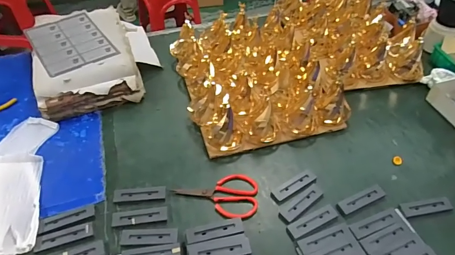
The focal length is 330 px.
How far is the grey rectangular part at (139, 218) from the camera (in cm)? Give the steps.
Edges: (111, 220), (167, 213)
True size ≈ 11.5 cm
Size in the image = sqrt((167 - 111)^2 + (220 - 213)^2) = 56 px
Distance = focal length * true size / size in the image = 330 * 11.5 / 56 = 67.8 cm
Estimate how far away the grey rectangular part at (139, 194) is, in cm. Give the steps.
Edges: (113, 196), (165, 192)
True size ≈ 11.4 cm
Size in the image = sqrt((165 - 113)^2 + (196 - 192)^2) = 52 px
Distance = focal length * true size / size in the image = 330 * 11.4 / 52 = 72.3 cm
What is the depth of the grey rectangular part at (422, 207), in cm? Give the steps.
Edges: (401, 211), (450, 202)
True size ≈ 10.3 cm
Size in the image = sqrt((450 - 401)^2 + (211 - 202)^2) = 50 px
Distance = focal length * true size / size in the image = 330 * 10.3 / 50 = 68.0 cm
